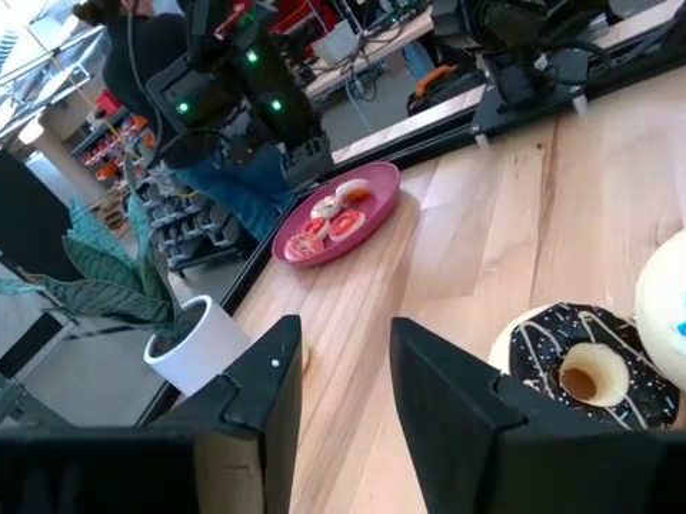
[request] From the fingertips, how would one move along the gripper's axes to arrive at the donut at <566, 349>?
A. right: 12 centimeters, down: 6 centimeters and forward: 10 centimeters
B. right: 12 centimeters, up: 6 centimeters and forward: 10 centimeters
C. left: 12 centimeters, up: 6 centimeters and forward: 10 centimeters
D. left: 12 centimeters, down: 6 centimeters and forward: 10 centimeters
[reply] A
